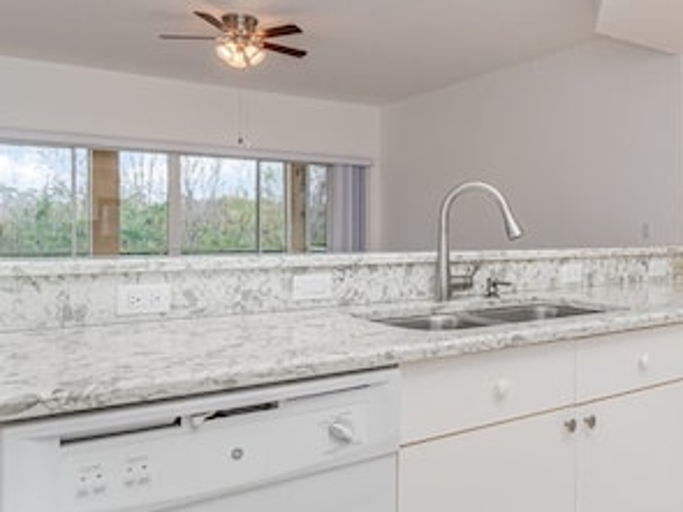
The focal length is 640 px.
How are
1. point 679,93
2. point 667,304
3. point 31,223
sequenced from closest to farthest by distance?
point 667,304
point 679,93
point 31,223

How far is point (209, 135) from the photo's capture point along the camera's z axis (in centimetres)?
688

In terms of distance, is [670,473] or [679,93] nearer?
[670,473]

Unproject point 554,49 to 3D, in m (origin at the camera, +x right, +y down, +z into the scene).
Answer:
(1.87, -1.80, 5.22)

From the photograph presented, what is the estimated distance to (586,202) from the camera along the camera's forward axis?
5120 mm

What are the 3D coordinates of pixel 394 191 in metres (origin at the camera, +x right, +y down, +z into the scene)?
(0.69, -0.78, 7.59)

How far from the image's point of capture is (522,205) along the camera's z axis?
5.77 metres

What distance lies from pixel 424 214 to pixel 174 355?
5905 millimetres

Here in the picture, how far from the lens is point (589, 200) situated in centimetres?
510

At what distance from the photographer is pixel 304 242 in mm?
7683

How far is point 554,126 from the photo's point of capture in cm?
541

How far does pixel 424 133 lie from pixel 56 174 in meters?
3.53

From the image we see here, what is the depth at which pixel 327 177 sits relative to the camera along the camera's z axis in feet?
25.4

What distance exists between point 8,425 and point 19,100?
5860 mm

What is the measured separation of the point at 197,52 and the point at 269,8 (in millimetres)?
1401

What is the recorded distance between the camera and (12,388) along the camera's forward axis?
1080 millimetres

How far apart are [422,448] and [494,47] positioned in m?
4.55

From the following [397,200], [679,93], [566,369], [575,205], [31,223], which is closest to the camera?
[566,369]

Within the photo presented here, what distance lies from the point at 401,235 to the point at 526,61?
2617 mm

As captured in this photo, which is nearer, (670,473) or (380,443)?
(380,443)

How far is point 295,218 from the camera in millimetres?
7584

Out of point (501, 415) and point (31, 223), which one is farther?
point (31, 223)

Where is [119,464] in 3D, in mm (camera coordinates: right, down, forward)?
(-318, 314, 1080)
